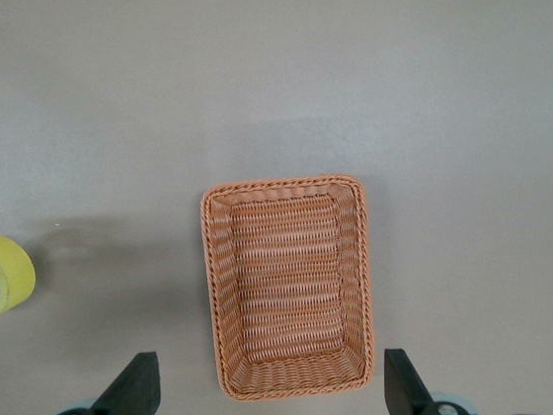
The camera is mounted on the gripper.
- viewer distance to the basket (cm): 62.6
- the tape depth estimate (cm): 53.8
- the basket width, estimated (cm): 24.1
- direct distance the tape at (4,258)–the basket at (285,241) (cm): 40.8
